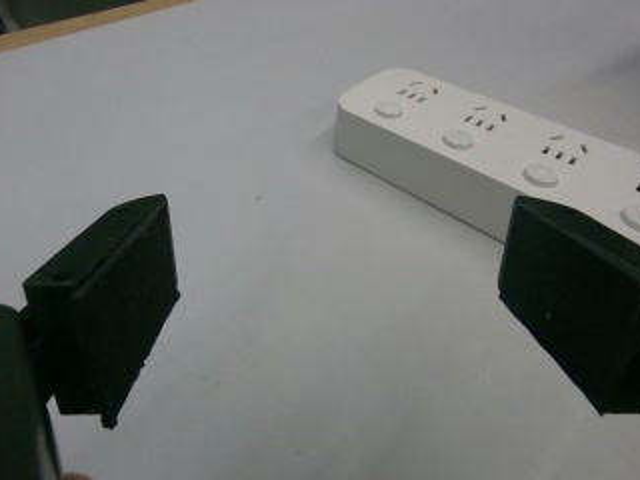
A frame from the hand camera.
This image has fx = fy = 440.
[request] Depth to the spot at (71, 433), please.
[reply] Roughly 14.5 cm
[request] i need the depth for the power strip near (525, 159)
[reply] Roughly 20.9 cm
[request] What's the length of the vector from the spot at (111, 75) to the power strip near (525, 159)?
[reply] Roughly 30.4 cm
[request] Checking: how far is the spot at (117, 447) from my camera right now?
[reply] Roughly 14.2 cm
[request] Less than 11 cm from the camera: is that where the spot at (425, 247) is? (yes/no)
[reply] No
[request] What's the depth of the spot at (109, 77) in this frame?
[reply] Roughly 33.2 cm
